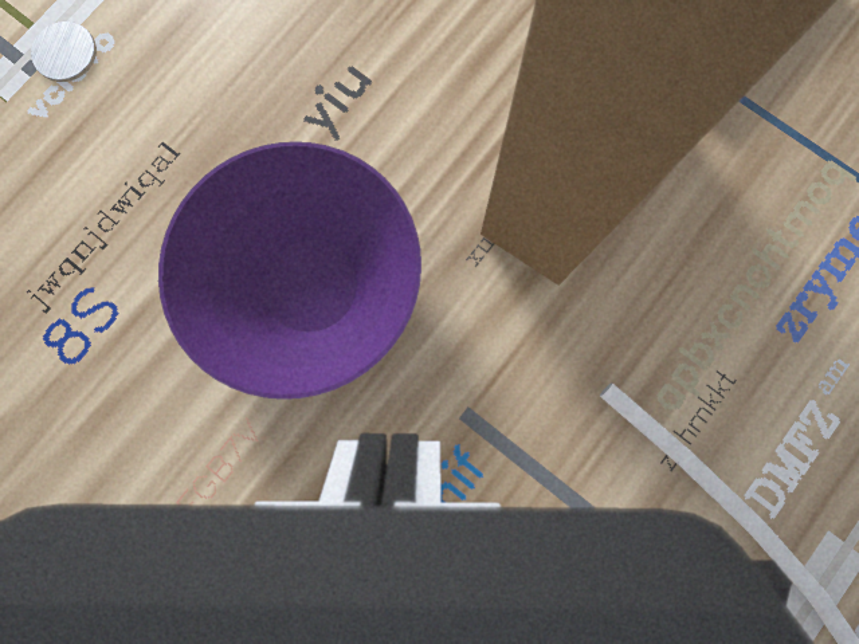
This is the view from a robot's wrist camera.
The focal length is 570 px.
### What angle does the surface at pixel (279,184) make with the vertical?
39 deg

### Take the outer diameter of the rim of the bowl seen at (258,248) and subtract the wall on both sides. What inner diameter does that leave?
78 mm

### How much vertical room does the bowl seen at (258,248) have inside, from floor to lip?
28 mm

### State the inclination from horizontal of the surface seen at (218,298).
49 deg

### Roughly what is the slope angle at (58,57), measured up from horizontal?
0 deg

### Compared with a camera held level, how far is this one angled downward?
81 deg

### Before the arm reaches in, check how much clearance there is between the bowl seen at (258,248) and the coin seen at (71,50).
87 mm

